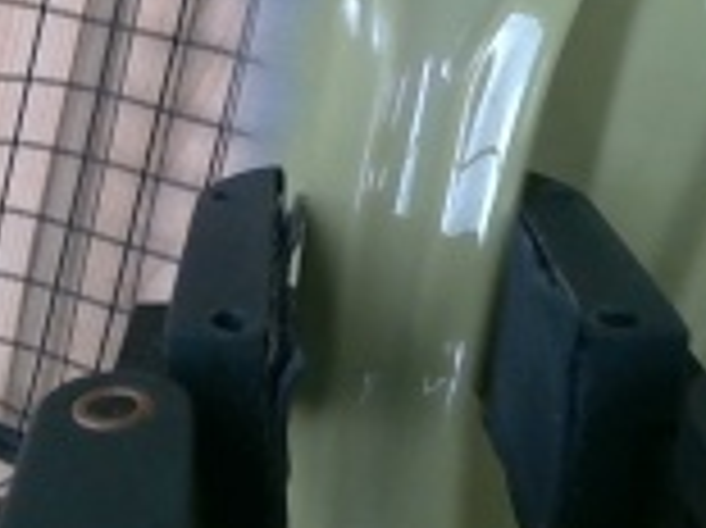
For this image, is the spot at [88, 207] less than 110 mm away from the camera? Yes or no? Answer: No.
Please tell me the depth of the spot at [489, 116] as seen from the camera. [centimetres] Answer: About 9.0 cm.
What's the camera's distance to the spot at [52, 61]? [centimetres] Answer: About 18.6 cm.
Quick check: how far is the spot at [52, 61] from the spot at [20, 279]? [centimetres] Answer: About 4.4 cm.
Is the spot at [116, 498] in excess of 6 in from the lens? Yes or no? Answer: No.
